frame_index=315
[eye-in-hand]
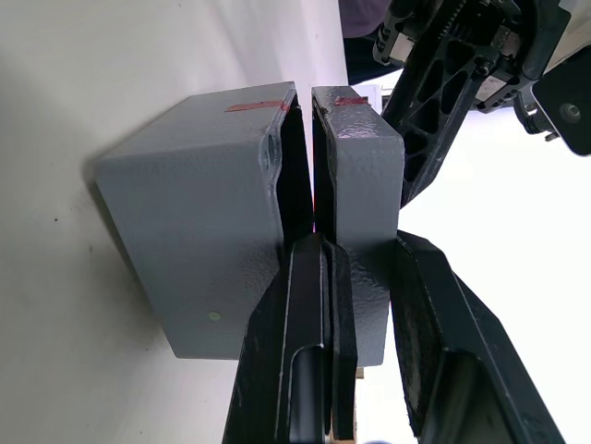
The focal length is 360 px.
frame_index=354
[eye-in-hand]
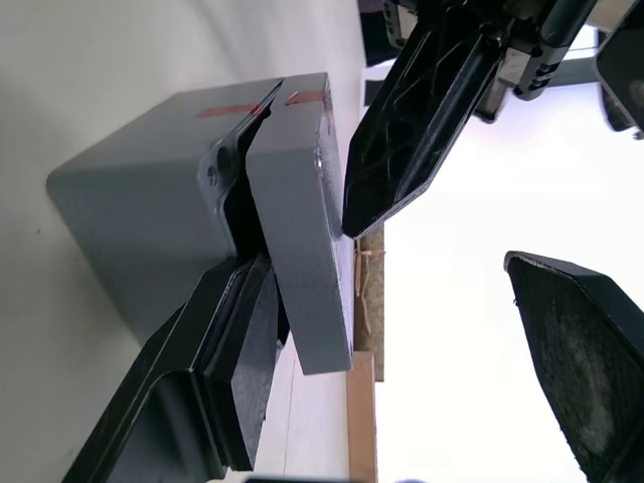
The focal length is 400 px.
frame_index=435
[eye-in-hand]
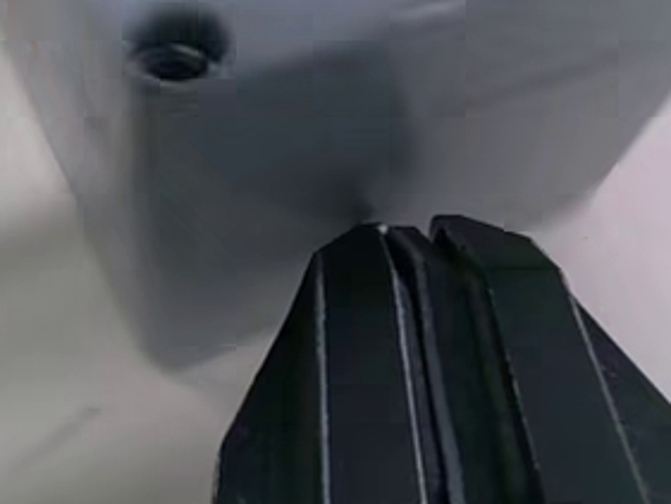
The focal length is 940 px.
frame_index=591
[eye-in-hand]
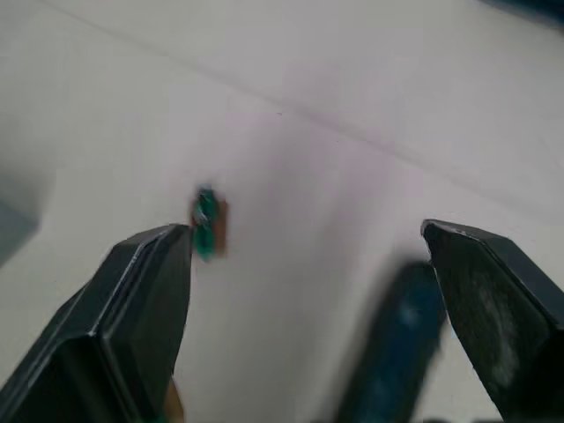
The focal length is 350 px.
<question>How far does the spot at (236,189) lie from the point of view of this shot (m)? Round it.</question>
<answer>about 0.24 meters</answer>
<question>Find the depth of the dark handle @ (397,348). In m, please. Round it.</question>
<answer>about 0.18 meters</answer>
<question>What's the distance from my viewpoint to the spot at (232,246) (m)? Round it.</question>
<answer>about 0.22 meters</answer>
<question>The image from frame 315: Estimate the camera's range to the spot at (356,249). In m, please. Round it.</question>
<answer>about 0.09 meters</answer>
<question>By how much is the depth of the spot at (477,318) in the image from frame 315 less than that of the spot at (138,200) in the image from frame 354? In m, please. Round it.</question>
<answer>0.02 meters</answer>
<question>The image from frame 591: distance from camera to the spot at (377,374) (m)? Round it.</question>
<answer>about 0.18 meters</answer>
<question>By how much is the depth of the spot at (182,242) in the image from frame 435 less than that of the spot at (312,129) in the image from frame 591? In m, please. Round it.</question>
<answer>0.18 meters</answer>
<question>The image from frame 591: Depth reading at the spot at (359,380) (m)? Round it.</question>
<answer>about 0.19 meters</answer>
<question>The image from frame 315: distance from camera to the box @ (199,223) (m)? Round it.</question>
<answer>about 0.09 meters</answer>
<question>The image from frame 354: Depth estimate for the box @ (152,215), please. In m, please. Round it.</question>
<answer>about 0.09 meters</answer>
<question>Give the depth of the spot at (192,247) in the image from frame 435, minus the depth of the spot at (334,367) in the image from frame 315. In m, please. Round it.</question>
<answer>0.03 meters</answer>
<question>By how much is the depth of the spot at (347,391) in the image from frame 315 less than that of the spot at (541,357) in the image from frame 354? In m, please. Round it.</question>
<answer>0.02 meters</answer>
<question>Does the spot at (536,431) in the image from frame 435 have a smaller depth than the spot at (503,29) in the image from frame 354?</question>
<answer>yes</answer>
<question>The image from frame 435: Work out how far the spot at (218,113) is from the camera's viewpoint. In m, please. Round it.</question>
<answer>about 0.07 meters</answer>
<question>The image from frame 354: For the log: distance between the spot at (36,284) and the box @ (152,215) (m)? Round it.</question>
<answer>about 0.03 meters</answer>
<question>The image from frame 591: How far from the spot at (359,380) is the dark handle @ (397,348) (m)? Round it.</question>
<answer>about 0.03 meters</answer>
